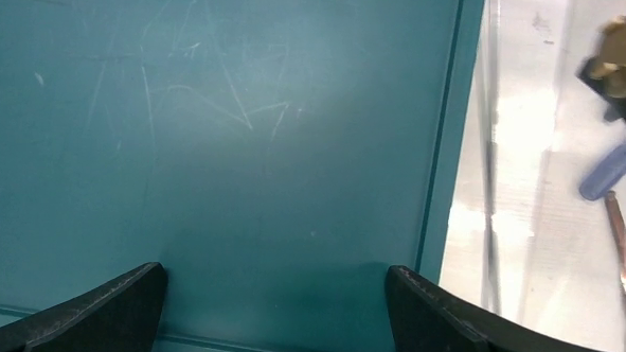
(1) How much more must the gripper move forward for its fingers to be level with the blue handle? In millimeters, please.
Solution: 197mm
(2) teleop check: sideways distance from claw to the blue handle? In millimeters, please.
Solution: 300mm right
